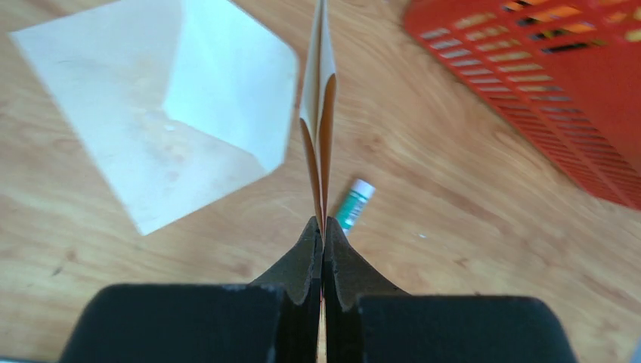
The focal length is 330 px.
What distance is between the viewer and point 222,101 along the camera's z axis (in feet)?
0.874

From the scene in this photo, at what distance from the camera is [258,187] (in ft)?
0.954

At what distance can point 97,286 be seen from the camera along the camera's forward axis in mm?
258

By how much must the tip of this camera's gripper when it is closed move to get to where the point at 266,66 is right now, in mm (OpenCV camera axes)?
(-49, -117, 124)

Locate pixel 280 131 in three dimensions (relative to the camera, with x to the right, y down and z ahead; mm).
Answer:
(-40, -46, 288)

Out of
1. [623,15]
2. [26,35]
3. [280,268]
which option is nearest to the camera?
[280,268]

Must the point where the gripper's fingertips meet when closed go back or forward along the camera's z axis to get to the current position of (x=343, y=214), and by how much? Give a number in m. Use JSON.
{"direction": "forward", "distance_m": 0.160}

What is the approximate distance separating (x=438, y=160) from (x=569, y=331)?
1.314 ft

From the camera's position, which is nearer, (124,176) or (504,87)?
(124,176)

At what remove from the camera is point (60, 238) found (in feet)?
0.796

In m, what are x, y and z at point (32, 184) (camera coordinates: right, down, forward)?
(-0.210, 0.000, 0.231)

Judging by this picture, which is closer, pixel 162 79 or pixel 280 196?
pixel 162 79

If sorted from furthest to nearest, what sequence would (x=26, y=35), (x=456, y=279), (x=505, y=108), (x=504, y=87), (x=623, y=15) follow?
(x=456, y=279), (x=505, y=108), (x=504, y=87), (x=26, y=35), (x=623, y=15)

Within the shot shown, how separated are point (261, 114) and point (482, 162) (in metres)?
0.261

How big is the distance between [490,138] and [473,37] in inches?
6.20

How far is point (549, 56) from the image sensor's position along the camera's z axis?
0.222m

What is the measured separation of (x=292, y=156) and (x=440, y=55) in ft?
0.556

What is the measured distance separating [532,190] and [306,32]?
347 mm

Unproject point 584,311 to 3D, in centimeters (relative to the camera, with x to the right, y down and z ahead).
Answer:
(41.3, 20.2, 51.7)

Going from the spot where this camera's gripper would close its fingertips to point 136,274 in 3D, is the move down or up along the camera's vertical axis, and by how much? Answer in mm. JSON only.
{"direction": "down", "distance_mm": 57}

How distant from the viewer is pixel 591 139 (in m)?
0.298

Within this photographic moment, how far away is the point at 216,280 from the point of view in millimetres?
292

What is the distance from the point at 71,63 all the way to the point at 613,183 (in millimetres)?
525

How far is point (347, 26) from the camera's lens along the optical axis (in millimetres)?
293

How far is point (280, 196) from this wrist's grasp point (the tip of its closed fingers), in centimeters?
15.6

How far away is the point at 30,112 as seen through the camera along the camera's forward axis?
22.3 centimetres
